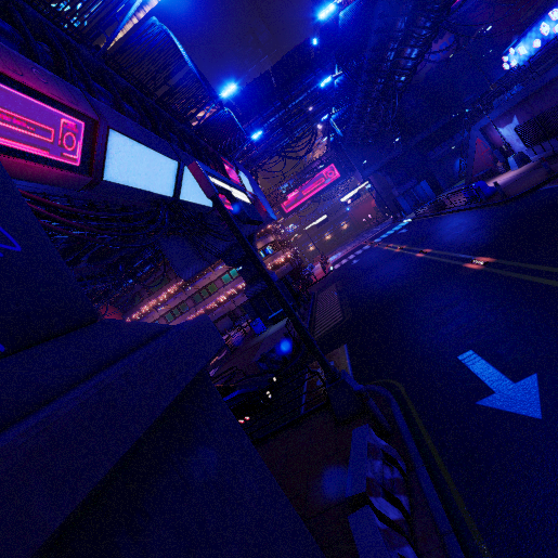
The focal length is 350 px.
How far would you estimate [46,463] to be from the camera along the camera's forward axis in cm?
160

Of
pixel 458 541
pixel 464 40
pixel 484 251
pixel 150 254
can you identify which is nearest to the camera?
pixel 458 541

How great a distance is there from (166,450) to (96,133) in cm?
821

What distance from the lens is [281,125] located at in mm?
36143

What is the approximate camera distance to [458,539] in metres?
4.58

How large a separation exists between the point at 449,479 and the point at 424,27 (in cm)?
2296

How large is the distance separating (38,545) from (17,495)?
22 centimetres

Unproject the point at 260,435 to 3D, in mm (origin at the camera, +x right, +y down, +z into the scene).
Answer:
(-617, 4847, 10978)

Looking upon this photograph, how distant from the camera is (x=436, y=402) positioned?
741cm

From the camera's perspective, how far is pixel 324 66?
34.2 metres

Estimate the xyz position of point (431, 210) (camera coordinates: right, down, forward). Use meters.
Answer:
(13.96, -6.37, 32.82)

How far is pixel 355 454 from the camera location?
5.44 metres

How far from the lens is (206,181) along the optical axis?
838 centimetres

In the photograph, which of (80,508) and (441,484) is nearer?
(80,508)

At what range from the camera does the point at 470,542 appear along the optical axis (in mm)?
4518

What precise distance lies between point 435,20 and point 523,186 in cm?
1042

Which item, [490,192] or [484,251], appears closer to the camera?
[484,251]

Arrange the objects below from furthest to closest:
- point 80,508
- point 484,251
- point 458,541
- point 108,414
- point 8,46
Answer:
point 484,251
point 8,46
point 458,541
point 108,414
point 80,508

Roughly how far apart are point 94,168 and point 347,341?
35.6 ft

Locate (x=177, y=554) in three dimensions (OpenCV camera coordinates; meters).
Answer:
(-0.68, 1.81, 2.31)

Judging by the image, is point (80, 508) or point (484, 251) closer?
point (80, 508)

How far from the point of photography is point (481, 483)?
5158mm

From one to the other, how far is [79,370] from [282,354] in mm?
14025
